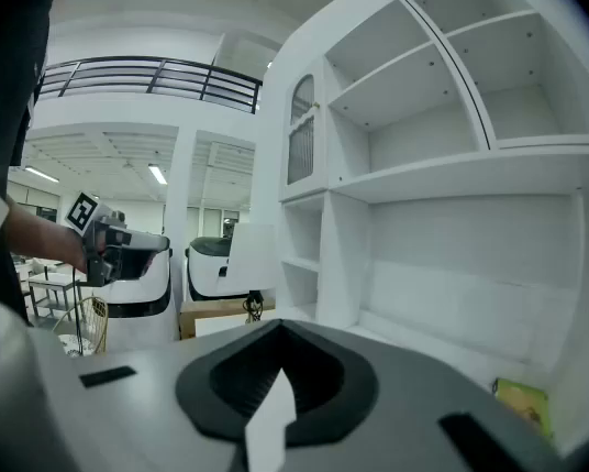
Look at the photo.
Q1. I want to know how far pixel [245, 110] is from the camera. Round it.
A1. 76 in

Q2. What's the distance to the lamp at [253, 254] from the camera position? Round it.
A2. 17 in

Q3. Depth-wise, pixel [382, 242] or pixel [182, 169]: which comes first?
A3. pixel [382, 242]

Q4. Which is nearer to the camera, would you say: pixel [375, 218] or pixel [269, 125]?
A4. pixel [375, 218]

